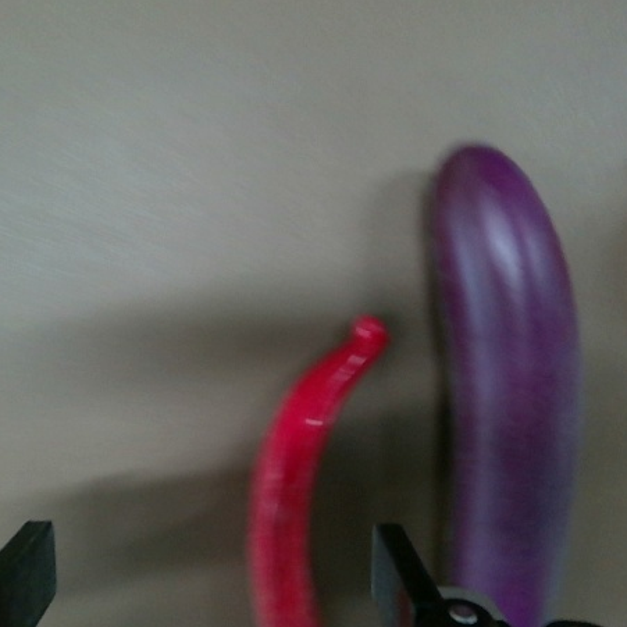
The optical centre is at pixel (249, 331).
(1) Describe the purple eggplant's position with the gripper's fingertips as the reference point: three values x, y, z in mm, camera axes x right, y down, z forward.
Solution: (84, -78, -8)
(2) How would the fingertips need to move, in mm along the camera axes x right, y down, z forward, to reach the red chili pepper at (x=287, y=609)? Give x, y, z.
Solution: (23, 31, 16)
